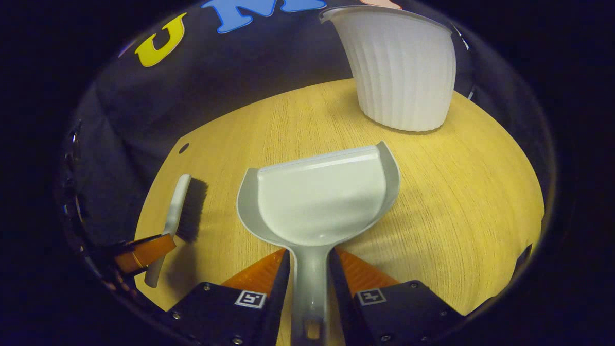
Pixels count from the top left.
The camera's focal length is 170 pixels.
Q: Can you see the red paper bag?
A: No
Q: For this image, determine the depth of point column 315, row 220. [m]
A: Roughly 0.170 m
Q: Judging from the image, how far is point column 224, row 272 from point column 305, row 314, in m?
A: Roughly 0.124 m
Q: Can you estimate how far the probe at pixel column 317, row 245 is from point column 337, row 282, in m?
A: No probe in view
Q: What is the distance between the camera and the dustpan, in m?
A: Roughly 0.187 m
